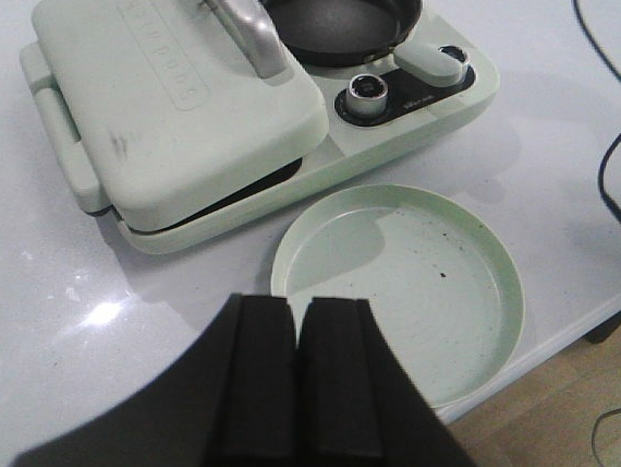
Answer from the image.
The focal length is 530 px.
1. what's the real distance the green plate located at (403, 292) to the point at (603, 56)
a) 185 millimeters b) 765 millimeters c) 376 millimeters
c) 376 millimeters
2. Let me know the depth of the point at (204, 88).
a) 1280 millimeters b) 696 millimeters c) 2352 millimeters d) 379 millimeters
d) 379 millimeters
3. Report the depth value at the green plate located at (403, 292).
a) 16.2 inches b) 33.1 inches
a) 16.2 inches
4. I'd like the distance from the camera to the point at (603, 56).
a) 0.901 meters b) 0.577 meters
b) 0.577 meters
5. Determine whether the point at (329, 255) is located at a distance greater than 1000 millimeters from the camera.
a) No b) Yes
a) No
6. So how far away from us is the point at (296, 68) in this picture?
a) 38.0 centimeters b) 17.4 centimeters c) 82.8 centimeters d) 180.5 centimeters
a) 38.0 centimeters
